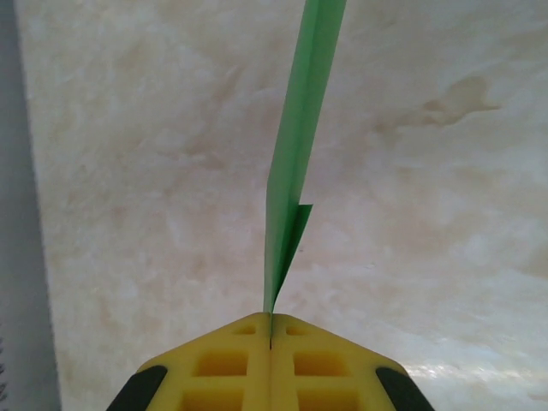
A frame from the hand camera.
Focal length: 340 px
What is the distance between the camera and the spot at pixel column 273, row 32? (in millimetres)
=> 290mm
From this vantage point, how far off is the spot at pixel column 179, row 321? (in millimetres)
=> 345mm
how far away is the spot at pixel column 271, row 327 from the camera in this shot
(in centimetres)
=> 8.1cm
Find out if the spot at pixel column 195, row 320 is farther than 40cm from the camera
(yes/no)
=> no
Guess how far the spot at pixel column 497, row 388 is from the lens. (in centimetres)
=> 21.5cm
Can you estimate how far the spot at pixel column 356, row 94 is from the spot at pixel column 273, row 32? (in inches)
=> 3.8in
